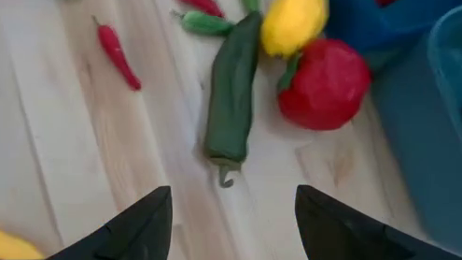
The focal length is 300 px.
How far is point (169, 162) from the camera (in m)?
0.24
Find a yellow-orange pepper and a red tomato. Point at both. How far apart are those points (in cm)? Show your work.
Yellow-orange pepper: pixel (297, 17), depth ≈ 23.0 cm
Red tomato: pixel (321, 99), depth ≈ 21.3 cm
Offset across the image ≈ 6.7 cm
Depth offset = 23.0 - 21.3 = 1.7 cm
Distance = sqrt(offset across the image^2 + depth offset^2) = sqrt(6.7^2 + 1.7^2) = 6.9 cm
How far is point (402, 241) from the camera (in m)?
0.07
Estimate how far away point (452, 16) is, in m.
0.21
